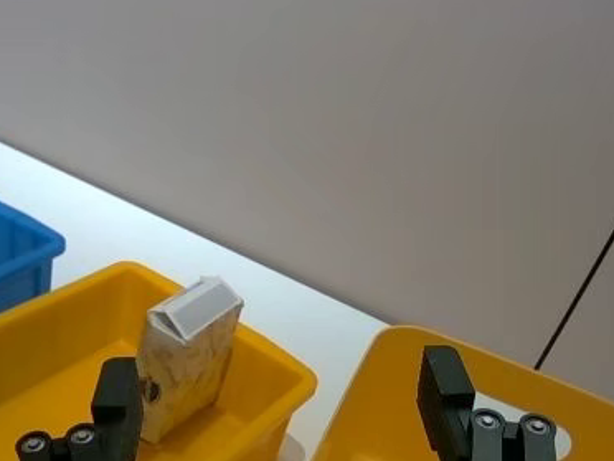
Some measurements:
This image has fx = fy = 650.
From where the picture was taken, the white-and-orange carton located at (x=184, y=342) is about 37.5 centimeters away.
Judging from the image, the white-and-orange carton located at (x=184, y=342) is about 11.0 centimeters long.
